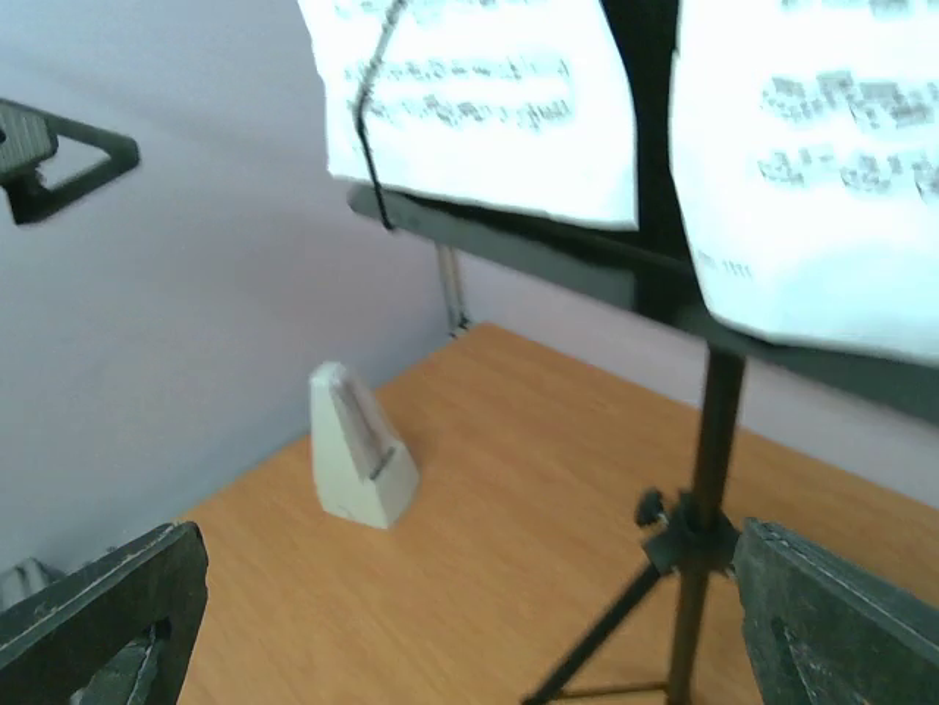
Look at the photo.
Sideways adjustment for the black music stand seen at (706, 445), in centimeters? Right by 12.5cm.
Looking down the gripper's axis, how far ahead of the tips is the black music stand seen at (706, 445), in centimeters? 18.1cm.
